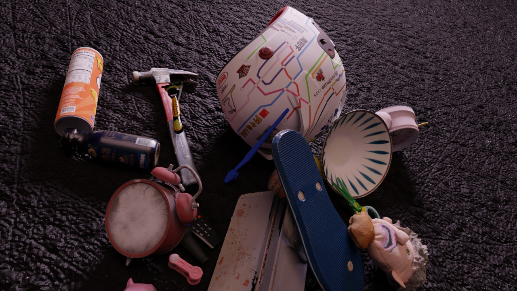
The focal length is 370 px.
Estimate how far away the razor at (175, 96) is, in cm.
73.6
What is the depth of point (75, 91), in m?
0.690
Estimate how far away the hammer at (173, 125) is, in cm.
74.8
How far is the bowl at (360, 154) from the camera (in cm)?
75.8
